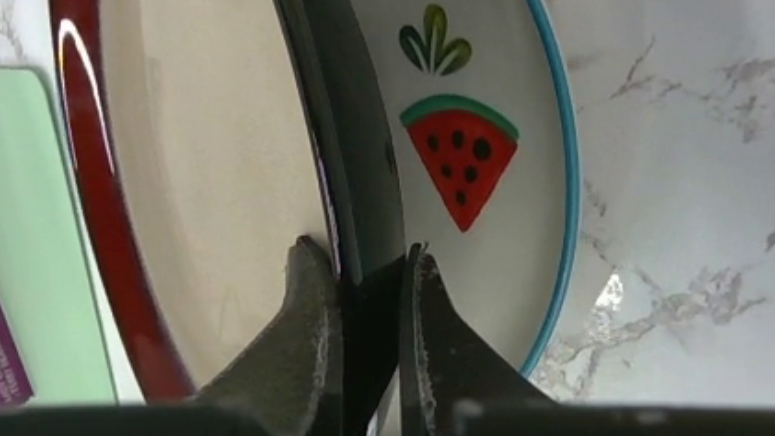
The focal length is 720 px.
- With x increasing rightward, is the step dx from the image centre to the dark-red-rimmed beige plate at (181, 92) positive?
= no
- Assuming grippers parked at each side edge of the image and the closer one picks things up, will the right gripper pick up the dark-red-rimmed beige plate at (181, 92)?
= no
